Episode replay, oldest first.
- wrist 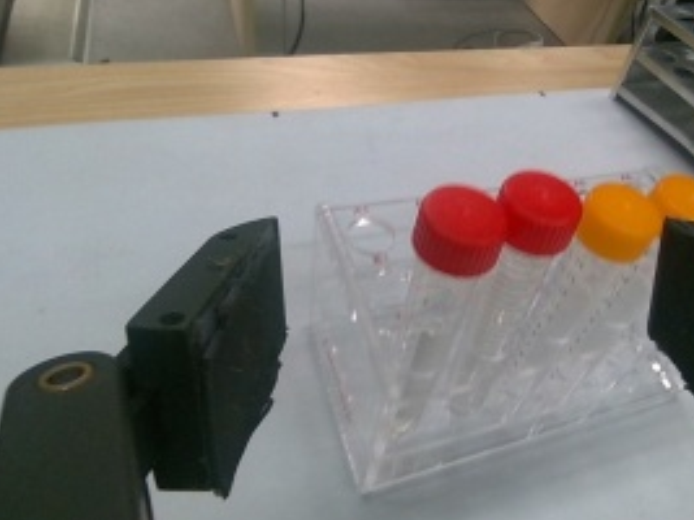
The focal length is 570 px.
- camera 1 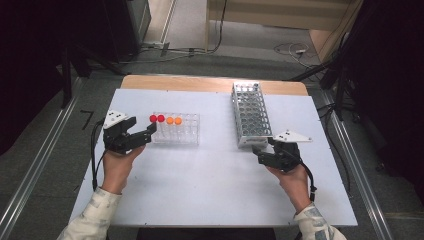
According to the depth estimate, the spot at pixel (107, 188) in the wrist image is 303mm from the camera.
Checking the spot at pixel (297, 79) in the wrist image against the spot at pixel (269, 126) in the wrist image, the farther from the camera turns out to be the spot at pixel (297, 79) in the wrist image.
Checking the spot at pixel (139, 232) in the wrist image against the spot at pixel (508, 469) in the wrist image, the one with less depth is the spot at pixel (508, 469) in the wrist image.
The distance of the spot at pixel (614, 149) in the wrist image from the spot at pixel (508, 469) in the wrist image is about 251mm.
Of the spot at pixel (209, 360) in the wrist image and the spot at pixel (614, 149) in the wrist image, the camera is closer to the spot at pixel (209, 360) in the wrist image.
